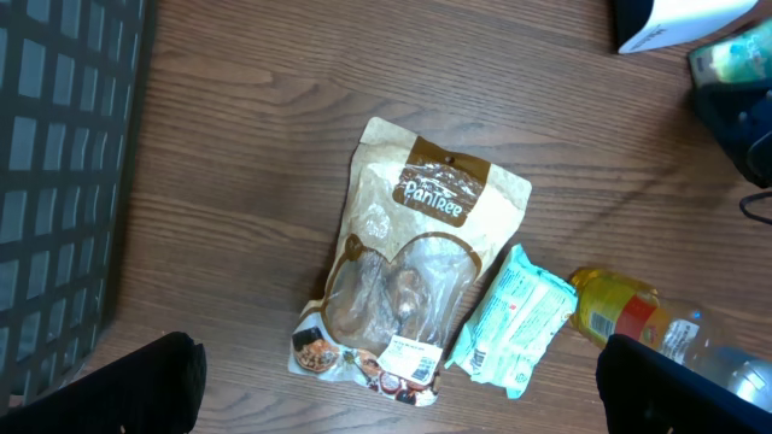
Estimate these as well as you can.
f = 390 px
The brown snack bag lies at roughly 33.7 centimeters from the camera.
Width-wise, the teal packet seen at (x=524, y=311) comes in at 7.0 centimeters.
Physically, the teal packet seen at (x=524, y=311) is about 11.6 centimeters in length.
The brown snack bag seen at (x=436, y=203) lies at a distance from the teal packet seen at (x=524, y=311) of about 12.1 centimeters.
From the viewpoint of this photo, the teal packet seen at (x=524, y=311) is 33.8 centimeters away.
